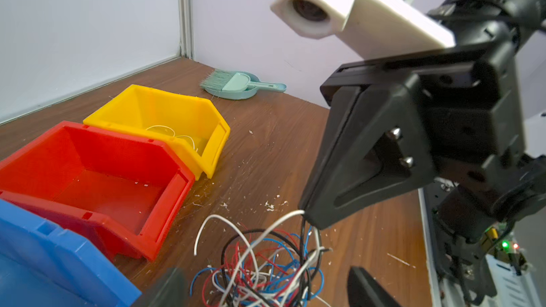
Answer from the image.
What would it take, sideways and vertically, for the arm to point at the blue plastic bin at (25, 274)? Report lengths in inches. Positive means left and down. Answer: +9.7, +5.1
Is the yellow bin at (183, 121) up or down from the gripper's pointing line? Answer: down
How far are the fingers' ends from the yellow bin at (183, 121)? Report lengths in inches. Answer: 14.3
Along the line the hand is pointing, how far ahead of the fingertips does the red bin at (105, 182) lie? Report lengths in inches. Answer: 8.2
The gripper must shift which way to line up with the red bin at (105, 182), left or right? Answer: left
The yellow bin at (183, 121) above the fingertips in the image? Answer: yes
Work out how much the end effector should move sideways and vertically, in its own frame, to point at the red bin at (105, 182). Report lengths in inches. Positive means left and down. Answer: +9.1, +4.3
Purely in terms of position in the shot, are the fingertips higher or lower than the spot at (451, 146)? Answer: lower
